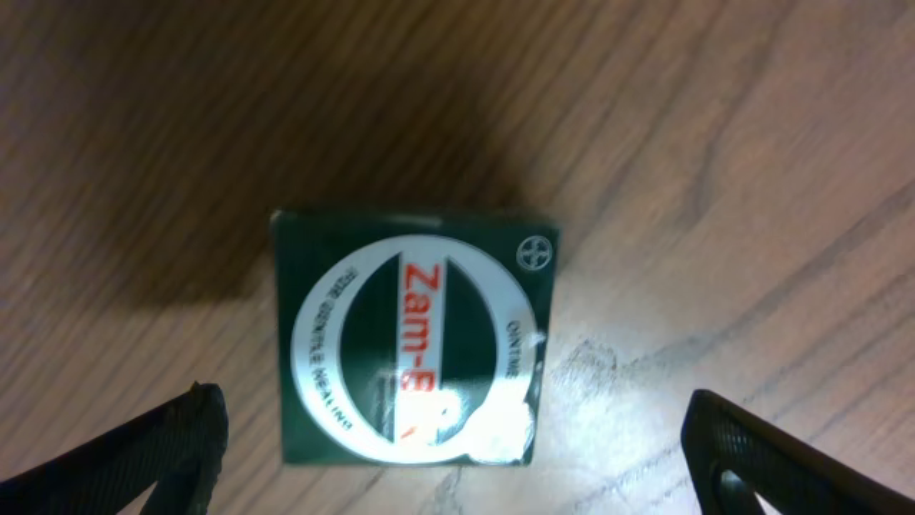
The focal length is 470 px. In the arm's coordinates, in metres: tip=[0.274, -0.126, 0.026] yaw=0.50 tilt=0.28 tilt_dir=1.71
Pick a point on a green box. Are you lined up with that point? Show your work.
Green box: pixel (415, 293)
Spot straight below the gripper: (446, 394)
Error right in the picture ≈ -0.007 m
Error up in the picture ≈ 0.024 m
Picture right, in the arm's axes = (cos(yaw), sin(yaw)) = (cos(0.50), sin(0.50)) = (0.878, 0.479)
Picture up, in the arm's axes = (-sin(yaw), cos(yaw)) = (-0.479, 0.878)
Move = error right × picture right + error up × picture up = -0.007 × (0.878, 0.479) + 0.024 × (-0.479, 0.878) = (-0.018, 0.018) m
New position = tip + move = (0.274, -0.126) + (-0.018, 0.018) = (0.256, -0.108) m
Distance to move = √((-0.018)² + 0.018²) = 0.025 m
Lined up (within 0.02 m)? 0.025 ≥ 0.02, so no
